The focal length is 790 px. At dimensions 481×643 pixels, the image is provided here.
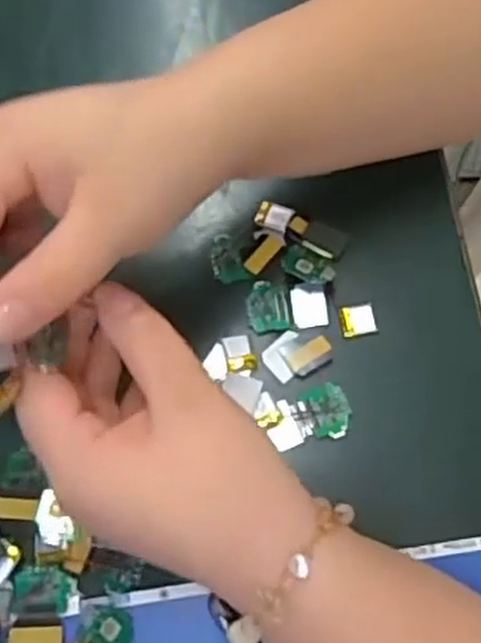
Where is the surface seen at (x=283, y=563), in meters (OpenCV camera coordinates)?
(0.015, 0.082, 0.268)

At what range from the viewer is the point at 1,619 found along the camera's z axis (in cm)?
33.4

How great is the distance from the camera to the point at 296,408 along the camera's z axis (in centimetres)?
36.6

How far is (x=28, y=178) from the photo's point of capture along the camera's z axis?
0.876ft

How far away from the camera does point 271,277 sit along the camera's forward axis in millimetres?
385

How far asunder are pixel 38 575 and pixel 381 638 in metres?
0.152

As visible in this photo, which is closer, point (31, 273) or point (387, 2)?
point (31, 273)

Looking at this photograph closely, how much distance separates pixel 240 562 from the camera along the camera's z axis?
271 mm

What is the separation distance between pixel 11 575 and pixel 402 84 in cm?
27.0

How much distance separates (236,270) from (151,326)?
106 mm

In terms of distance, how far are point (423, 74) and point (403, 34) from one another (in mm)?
19

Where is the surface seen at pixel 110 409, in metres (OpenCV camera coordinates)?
(-0.053, 0.036, 0.326)

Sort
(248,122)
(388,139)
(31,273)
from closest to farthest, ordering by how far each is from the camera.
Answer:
(31,273) < (248,122) < (388,139)

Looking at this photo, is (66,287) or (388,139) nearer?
(66,287)

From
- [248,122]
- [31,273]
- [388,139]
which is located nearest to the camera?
[31,273]

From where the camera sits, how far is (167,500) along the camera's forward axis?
10.58 inches

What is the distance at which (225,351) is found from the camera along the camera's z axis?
0.373 m

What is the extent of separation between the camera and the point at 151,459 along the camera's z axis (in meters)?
0.271

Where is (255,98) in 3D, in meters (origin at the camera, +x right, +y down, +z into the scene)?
(0.006, -0.085, 0.299)

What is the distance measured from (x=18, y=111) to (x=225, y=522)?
0.158m

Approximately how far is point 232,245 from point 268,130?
0.094 m

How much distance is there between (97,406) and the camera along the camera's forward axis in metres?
0.323

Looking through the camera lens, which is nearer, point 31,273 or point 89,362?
point 31,273
